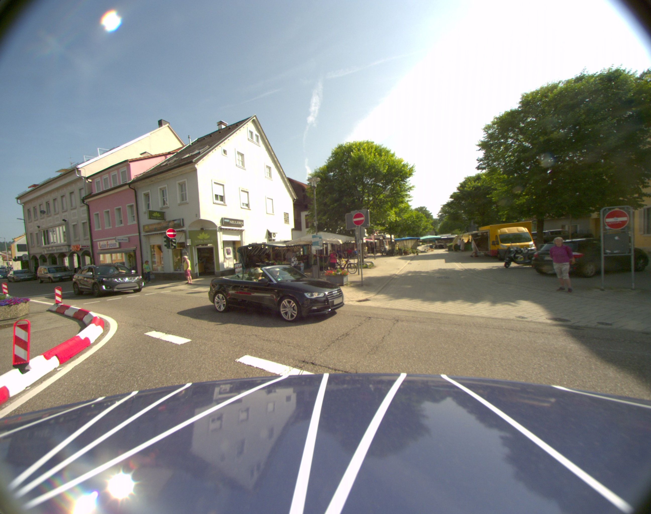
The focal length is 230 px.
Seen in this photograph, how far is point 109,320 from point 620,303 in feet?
49.3

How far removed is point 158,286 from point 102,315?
27.1ft

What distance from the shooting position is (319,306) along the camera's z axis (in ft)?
20.2

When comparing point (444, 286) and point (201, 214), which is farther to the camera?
point (201, 214)

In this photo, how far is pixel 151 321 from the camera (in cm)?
669

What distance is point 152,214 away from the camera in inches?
619

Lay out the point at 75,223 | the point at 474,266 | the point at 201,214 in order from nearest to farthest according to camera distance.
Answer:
the point at 201,214
the point at 474,266
the point at 75,223

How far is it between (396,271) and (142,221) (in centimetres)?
1983

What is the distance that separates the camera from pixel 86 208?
22398 mm

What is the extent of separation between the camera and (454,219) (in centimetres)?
2957

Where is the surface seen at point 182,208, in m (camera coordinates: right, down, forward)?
(-9.77, -3.46, 15.49)

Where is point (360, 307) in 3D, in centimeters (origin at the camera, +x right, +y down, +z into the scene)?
(116, 165, 793)

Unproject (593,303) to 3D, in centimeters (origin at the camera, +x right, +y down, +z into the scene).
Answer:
(776, 127, 666)

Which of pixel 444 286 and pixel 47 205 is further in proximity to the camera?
pixel 47 205

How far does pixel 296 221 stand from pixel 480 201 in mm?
22125

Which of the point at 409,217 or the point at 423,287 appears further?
the point at 409,217

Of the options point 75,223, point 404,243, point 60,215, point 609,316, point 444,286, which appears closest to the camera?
point 609,316

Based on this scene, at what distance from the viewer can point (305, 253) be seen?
23.0 m

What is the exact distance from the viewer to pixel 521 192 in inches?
464

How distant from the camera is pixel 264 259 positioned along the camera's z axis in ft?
61.9

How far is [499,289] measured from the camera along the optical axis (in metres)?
8.89

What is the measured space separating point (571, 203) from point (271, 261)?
1764cm

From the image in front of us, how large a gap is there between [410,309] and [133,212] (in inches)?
868
